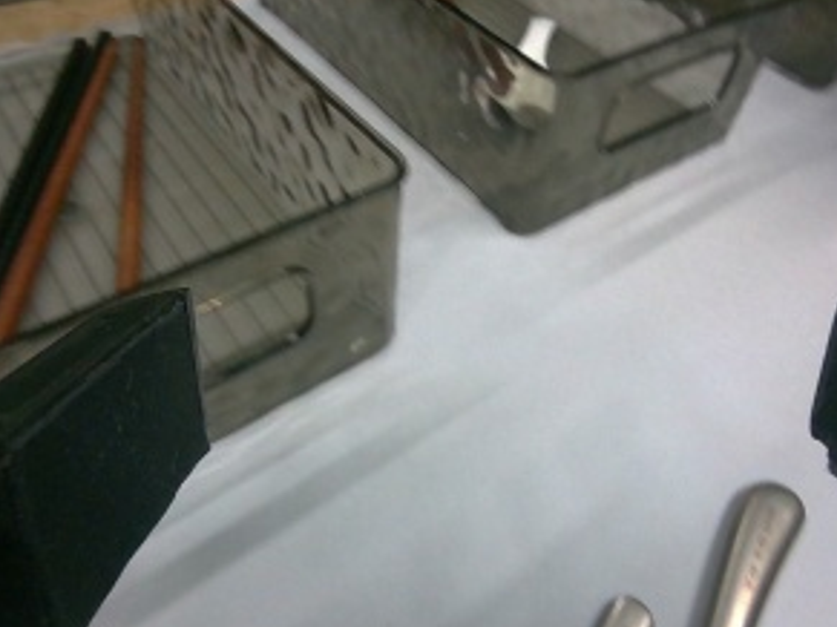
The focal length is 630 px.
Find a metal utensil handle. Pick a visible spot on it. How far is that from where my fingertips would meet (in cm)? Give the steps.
Where the fingertips would meet: at (502, 333), depth: about 11.4 cm
Metal utensil handle: at (772, 510), depth: about 19.6 cm
Forward = object depth - fingertip depth = 19.6 - 11.4 = 8.2 cm
Right of the fingertips: about 9.2 cm
Down from the fingertips: about 6.2 cm
Total distance = sqrt(forward^2 + right^2 + down^2) = sqrt(8.2^2 + 9.2^2 + 6.2^2) = 13.8 cm
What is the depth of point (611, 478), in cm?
19.9
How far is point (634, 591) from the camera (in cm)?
17.7
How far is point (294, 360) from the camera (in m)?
0.191
